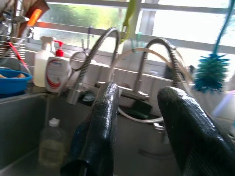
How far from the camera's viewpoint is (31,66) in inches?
24.30

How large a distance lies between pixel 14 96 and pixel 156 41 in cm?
46.8

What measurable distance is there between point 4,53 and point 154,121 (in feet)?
2.04

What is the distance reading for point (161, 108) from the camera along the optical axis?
0.307 feet

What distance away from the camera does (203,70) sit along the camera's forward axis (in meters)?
0.32

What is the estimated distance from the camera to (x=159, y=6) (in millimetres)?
519

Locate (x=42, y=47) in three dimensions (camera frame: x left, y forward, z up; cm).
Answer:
(30.9, 60.2, 15.6)

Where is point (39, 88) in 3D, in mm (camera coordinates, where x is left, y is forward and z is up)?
(305, 570, -17)

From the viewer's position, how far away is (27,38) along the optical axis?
25.95 inches

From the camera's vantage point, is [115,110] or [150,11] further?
[150,11]

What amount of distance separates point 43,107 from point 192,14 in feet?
2.09

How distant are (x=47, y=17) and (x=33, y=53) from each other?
0.18 meters

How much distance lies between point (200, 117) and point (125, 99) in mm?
454

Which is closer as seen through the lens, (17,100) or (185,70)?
(185,70)

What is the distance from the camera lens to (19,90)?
0.48 meters

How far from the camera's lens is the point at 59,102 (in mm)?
545

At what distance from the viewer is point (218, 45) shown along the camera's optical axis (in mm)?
324

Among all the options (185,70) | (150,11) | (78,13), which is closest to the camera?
(185,70)

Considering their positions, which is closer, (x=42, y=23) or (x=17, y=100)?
(x=17, y=100)

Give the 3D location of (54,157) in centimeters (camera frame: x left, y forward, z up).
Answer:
(21.6, 49.4, -24.9)

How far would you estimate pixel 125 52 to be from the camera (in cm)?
47.4

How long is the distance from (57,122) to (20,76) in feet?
0.69

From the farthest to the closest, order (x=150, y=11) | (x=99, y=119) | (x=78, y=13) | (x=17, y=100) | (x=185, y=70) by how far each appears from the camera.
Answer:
(x=78, y=13) > (x=150, y=11) > (x=17, y=100) > (x=185, y=70) > (x=99, y=119)
